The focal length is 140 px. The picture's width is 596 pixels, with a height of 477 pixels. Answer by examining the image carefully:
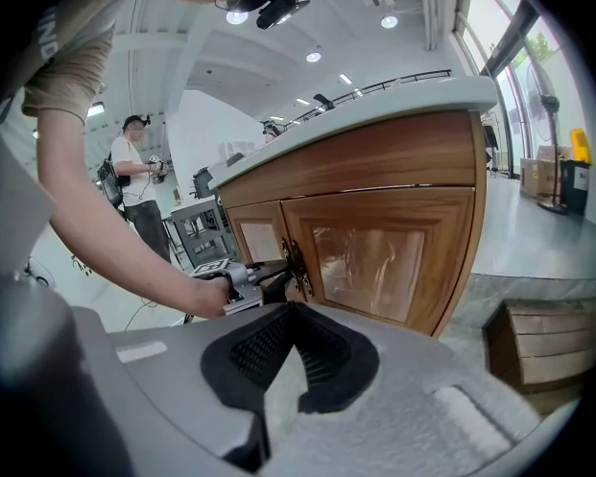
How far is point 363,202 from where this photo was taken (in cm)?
17.2

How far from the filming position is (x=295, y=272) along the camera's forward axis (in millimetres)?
320

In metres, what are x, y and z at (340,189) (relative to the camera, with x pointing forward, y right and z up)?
(0.182, 0.056, 0.064)

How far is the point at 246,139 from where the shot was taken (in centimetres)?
344.5

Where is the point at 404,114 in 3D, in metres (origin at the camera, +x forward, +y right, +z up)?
(0.094, 0.103, 0.117)

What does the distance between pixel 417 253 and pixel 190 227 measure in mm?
1701

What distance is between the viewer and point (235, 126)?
10.312 ft

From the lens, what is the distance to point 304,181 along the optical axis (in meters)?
0.209

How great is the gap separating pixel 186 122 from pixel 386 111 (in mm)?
4049

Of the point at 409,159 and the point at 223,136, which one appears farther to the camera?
the point at 223,136

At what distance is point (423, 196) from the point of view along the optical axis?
0.124 m

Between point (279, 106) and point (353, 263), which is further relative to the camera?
point (279, 106)

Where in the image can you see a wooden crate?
(549, 342)

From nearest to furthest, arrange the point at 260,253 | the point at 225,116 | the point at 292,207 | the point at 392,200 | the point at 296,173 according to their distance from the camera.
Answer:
the point at 392,200, the point at 296,173, the point at 292,207, the point at 260,253, the point at 225,116

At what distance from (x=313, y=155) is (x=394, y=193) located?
11.4cm

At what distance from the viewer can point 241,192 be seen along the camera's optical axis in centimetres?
33.4

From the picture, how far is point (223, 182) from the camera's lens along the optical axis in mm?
343

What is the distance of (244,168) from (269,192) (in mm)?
70
